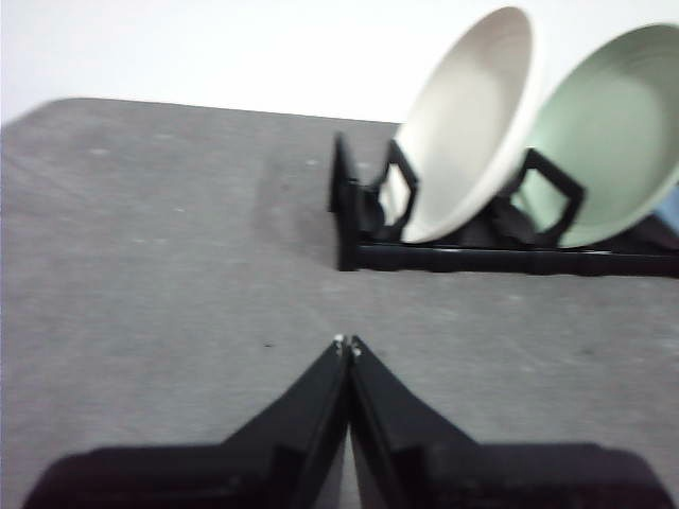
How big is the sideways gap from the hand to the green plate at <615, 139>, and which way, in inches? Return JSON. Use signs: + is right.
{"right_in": 9.3}
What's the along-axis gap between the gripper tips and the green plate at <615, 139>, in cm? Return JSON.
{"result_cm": 32.1}
